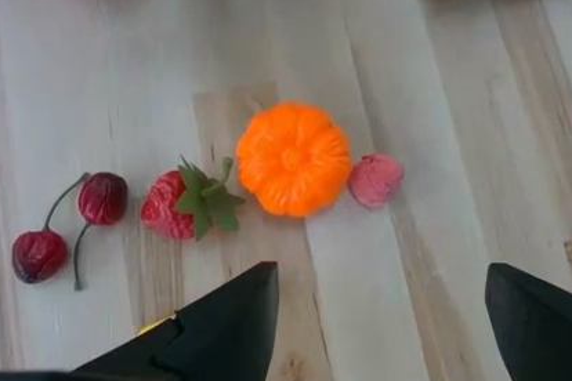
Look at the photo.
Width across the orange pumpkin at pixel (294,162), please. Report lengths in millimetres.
approximately 52 mm
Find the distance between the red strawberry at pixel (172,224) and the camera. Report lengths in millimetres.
approximately 194 mm
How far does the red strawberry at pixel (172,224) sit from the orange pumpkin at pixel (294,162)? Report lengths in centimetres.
approximately 6.0 cm
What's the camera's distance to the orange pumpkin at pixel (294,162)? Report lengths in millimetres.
approximately 193 mm
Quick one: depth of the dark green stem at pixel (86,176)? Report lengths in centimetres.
approximately 21.4 cm
